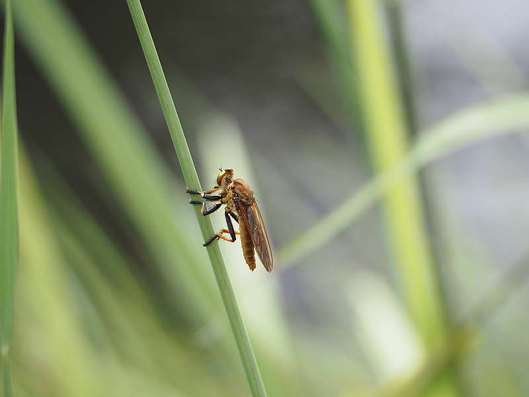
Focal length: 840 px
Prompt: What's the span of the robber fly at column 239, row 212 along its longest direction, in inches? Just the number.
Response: 0.8

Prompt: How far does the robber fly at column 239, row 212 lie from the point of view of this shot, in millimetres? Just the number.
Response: 156

